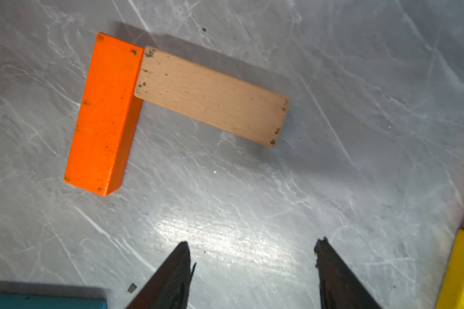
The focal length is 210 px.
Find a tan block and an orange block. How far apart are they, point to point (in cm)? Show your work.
Tan block: pixel (212, 95), depth ≈ 12.4 cm
Orange block: pixel (104, 114), depth ≈ 12.8 cm
Offset in the image plane ≈ 6.7 cm
Depth offset = 12.8 − 12.4 = 0.4 cm
Distance = √(offset in the image plane² + depth offset²) = √(6.7² + 0.4²) = 6.7 cm
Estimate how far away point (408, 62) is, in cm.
13.1
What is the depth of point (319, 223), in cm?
14.3
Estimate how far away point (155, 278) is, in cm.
7.3
